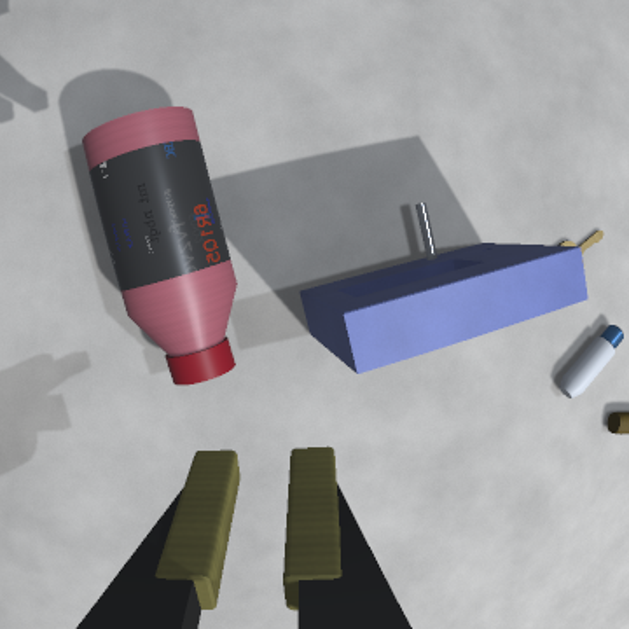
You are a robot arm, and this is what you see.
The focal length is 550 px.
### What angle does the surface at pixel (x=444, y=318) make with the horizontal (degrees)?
0

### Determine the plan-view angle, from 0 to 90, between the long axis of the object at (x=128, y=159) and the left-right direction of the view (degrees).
76

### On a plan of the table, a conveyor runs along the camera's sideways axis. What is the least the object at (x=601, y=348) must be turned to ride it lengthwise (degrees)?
43

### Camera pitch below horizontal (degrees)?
76

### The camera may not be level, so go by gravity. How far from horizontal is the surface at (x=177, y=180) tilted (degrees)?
28

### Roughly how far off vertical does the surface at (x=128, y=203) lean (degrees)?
68

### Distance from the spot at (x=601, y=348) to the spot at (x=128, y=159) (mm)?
284

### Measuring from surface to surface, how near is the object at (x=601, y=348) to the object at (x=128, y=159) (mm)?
198

